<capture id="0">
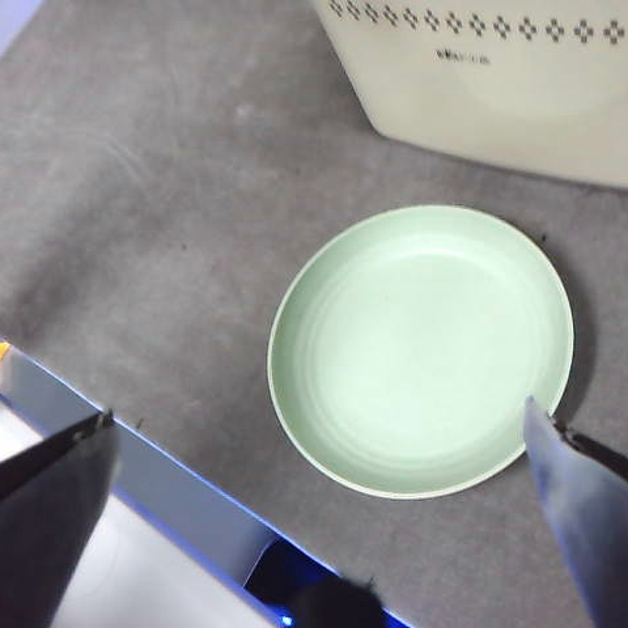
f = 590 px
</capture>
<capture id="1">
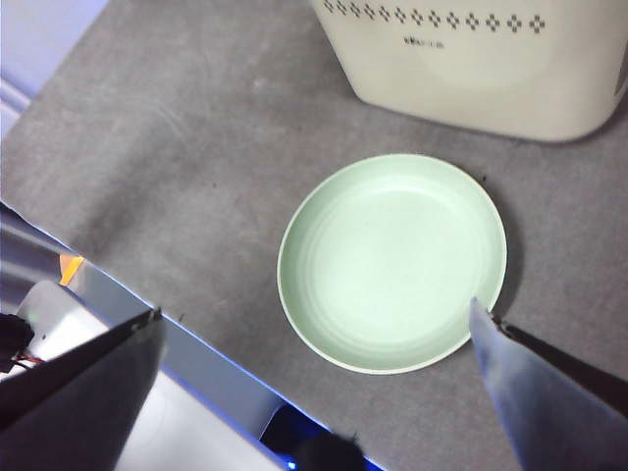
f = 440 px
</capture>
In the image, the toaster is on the right.
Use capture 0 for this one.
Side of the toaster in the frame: right.
